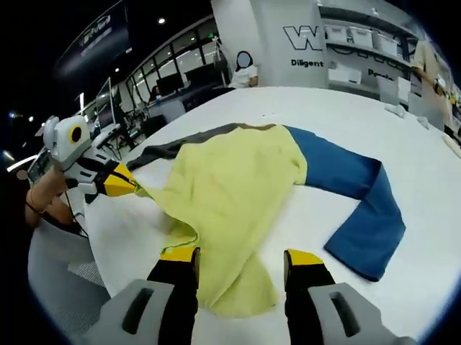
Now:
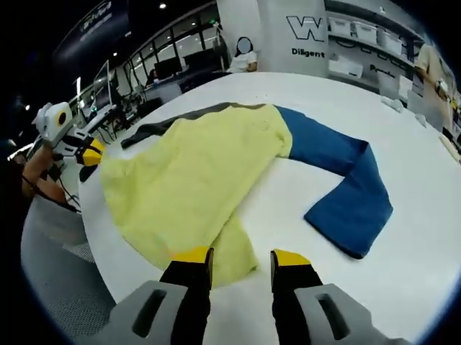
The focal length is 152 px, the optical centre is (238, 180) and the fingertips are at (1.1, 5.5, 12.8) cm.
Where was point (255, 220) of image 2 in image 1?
[275, 254]
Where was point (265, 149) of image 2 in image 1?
[281, 176]
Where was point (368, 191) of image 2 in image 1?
[382, 213]
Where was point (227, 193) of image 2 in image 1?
[246, 228]
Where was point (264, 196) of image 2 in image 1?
[284, 228]
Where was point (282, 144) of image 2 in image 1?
[297, 170]
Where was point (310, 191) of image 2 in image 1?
[329, 219]
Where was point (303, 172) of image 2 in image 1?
[321, 199]
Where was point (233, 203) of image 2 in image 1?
[253, 238]
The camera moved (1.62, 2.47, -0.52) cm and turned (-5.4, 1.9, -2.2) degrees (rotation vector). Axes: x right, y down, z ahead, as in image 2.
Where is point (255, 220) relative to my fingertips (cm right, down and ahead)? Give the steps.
Same point in image 1: (275, 254)
Lens distortion: too large to triangulate
Depth by eye ≈ 16.6 cm
Right of the camera = (x − centre x) × depth / focal length = (255 − 238) × 16.6 / 152 = 1.9 cm
Down from the camera = (y − centre y) × depth / focal length = (220 − 180) × 16.6 / 152 = 4.4 cm
From the fingertips = (right, down, depth) − fingertips = (1.9, 4.4, 16.6) − (1.1, 5.5, 12.8) = (0.8, -1.1, 3.8) cm
If I closed now, would that point be between the fingertips? no
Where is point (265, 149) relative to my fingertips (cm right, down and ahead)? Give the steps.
Same point in image 1: (281, 176)
Lens distortion: too large to triangulate
Depth by eye ≈ 23.6 cm
Right of the camera ≈ 4.2 cm
Down from the camera ≈ -5.0 cm
From the fingertips = (right, down, depth) − fingertips = (4.2, -5.0, 23.6) − (1.1, 5.5, 12.8) = (3.1, -10.5, 10.8) cm
If I closed now, would that point be between the fingertips? no
